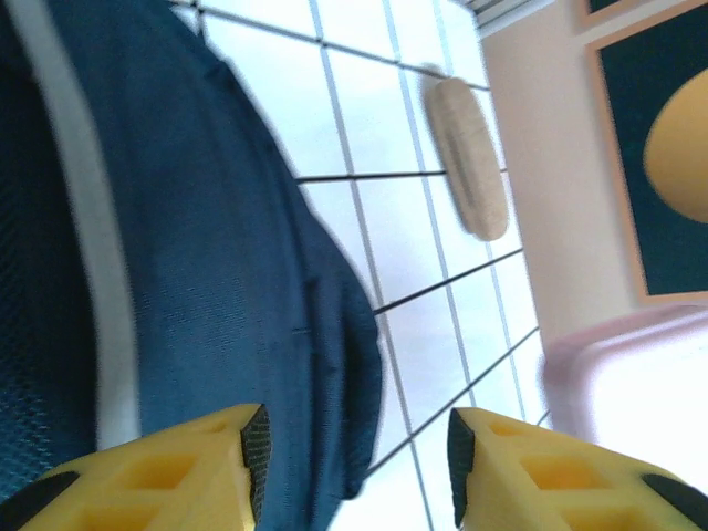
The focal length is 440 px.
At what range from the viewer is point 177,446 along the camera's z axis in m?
0.072

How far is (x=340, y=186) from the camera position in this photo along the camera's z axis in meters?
0.311

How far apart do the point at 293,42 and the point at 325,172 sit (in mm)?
90

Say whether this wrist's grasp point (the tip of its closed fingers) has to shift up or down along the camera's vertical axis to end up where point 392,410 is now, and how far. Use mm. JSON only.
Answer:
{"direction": "down", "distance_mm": 70}

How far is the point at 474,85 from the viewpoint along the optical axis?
505 mm

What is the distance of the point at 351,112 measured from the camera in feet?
1.088

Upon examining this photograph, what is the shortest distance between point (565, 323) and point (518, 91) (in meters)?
0.321

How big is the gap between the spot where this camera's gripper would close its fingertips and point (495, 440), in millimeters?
31

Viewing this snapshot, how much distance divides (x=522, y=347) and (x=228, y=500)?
1.620ft

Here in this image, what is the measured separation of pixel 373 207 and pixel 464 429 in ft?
0.866

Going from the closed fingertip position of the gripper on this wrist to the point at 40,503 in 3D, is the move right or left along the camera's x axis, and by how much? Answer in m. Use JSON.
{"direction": "left", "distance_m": 0.042}

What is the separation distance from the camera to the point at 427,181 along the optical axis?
15.71 inches

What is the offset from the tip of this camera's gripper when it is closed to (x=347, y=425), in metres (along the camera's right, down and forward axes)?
(-0.003, 0.042, 0.118)

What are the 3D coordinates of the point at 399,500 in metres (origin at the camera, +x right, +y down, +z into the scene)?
(0.034, 0.167, 0.312)

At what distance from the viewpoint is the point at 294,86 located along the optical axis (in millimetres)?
291

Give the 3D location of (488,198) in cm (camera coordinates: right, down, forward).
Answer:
(13.0, -6.6, 41.5)

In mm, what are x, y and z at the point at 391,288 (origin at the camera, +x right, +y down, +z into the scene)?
(30, 16, 339)

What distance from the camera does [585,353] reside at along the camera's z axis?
16.4cm

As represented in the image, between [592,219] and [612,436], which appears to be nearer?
[612,436]

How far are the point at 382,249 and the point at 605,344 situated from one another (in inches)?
7.56

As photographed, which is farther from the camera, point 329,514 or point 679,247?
point 679,247

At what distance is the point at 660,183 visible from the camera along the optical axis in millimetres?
512

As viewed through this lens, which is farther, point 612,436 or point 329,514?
point 329,514

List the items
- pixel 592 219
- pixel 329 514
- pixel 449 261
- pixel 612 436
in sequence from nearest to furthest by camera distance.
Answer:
pixel 612 436, pixel 329 514, pixel 449 261, pixel 592 219

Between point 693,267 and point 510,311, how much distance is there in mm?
226

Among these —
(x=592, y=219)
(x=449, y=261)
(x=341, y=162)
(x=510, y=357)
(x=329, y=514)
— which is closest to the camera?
(x=329, y=514)

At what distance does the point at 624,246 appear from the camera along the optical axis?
0.543 meters
